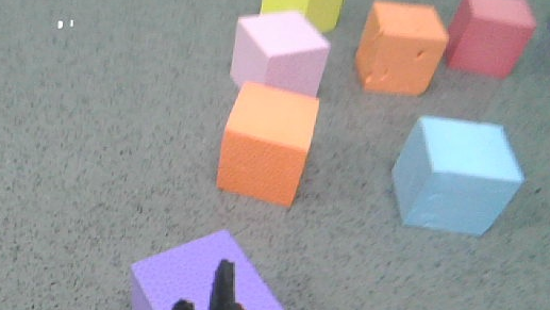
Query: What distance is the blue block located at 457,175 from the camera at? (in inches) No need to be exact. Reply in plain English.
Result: The blue block located at 457,175 sits about 14 inches away.
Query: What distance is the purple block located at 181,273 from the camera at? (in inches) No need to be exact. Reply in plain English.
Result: The purple block located at 181,273 sits about 11 inches away.
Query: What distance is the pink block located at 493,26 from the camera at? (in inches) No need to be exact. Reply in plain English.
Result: The pink block located at 493,26 sits about 20 inches away.
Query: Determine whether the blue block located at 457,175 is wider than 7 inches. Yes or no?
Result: no
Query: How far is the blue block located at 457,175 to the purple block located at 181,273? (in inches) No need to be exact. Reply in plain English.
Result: My estimate is 8 inches.
